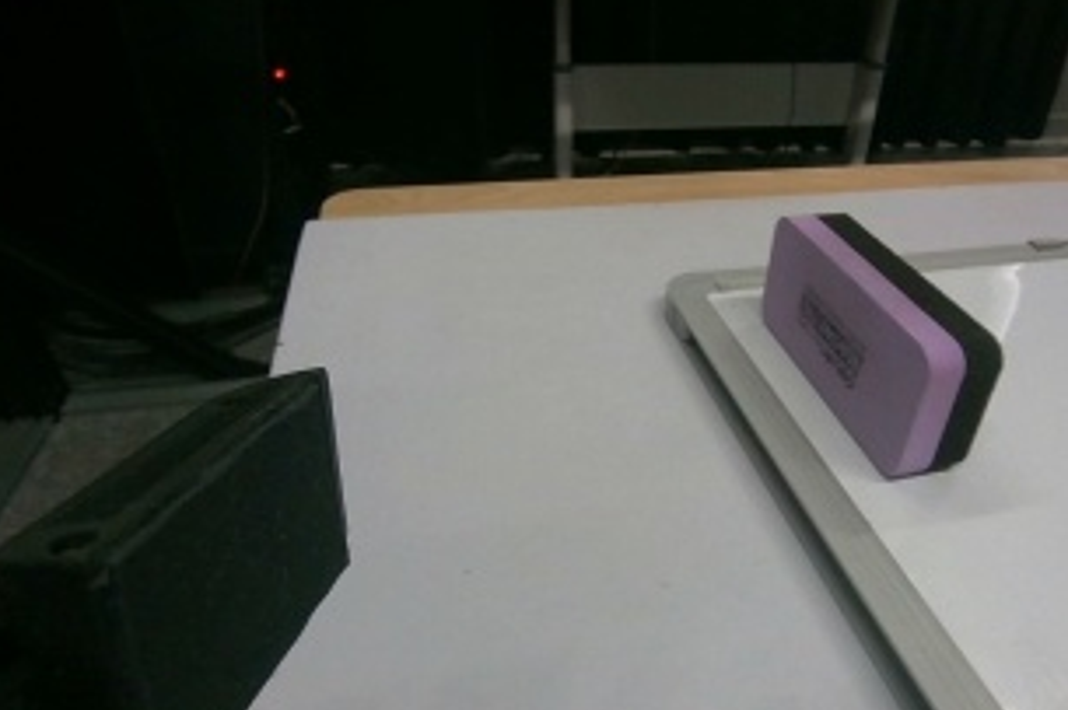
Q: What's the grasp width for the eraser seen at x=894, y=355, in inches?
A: 2.1 in
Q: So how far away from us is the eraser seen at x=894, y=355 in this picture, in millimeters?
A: 238 mm
